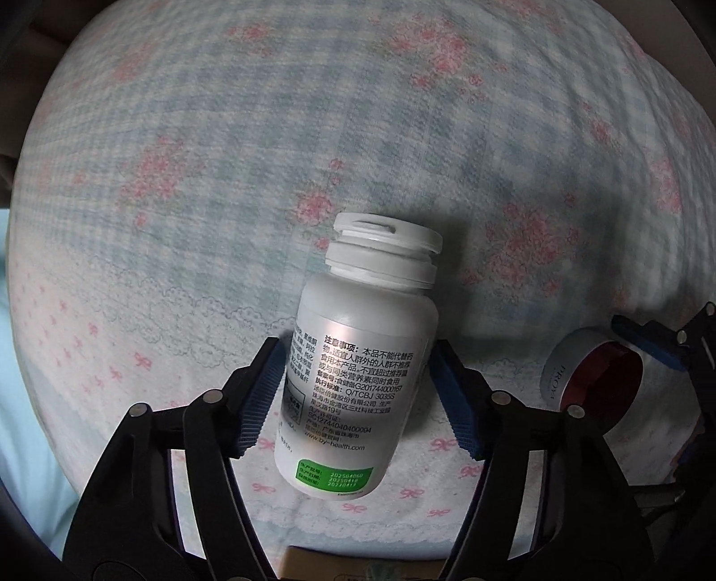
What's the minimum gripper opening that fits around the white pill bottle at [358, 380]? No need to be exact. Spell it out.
forty-four millimetres

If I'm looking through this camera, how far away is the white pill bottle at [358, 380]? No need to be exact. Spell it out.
seventy-four millimetres

